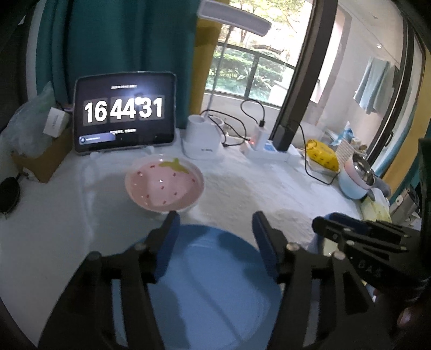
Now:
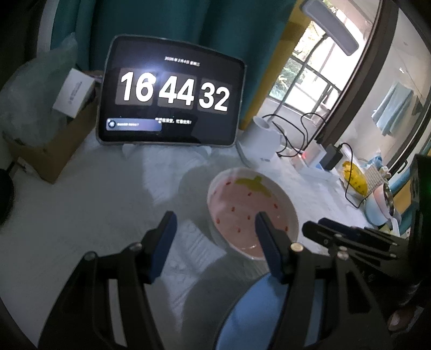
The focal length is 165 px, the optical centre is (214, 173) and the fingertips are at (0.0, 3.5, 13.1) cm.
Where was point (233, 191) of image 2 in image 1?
[159, 172]
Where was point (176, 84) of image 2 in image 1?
[121, 104]
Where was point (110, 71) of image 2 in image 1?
[77, 103]
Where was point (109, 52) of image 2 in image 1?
[75, 91]
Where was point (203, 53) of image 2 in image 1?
[138, 76]
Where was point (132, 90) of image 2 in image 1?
[92, 115]
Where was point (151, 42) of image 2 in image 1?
[100, 78]
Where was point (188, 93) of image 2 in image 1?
[131, 109]
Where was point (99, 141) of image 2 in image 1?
[76, 152]
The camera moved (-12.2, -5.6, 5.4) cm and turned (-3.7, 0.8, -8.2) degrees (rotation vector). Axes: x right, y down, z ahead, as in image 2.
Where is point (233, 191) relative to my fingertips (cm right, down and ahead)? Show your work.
Match in image 1: (159, 172)
Lens distortion: small
Without the rotation = (159, 172) rotated by (3.7, -0.8, 8.2) degrees = (158, 153)
Parallax in x = 158 − 233 = -75 px
Pixels from centre = 158 − 214 = -56 px
Depth = (focal length × move right − pixels from centre × move ahead) ÷ parallax = (165 × (-12.2) − (-56) × 5.4) ÷ (-75) = (-2013 − (-302.4)) ÷ (-75) = -1710.6 ÷ (-75) = 22.8 cm
Right of the camera = (x − centre x) × depth ÷ focal length = (233 − 214) × 22.8 ÷ 165 = 2.6 cm
Down from the camera = (y − centre y) × depth ÷ focal length = (191 − 173) × 22.8 ÷ 165 = 2.5 cm
From the fingertips = (right, down, depth) − fingertips = (2.6, 2.5, 22.8) − (0.0, 3.5, 13.1) = (2.6, -1.0, 9.7) cm
If I closed now, would that point be between the fingertips? no
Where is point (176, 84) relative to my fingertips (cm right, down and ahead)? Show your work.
Match in image 1: (121, 104)
Lens distortion: too large to triangulate
Depth by eye ≈ 22.9 cm
Right of the camera ≈ -5.9 cm
Down from the camera ≈ -14.1 cm
From the fingertips = (right, down, depth) − fingertips = (-5.9, -14.1, 22.9) − (0.0, 3.5, 13.1) = (-5.9, -17.6, 9.8) cm
If I closed now, would that point be between the fingertips? no
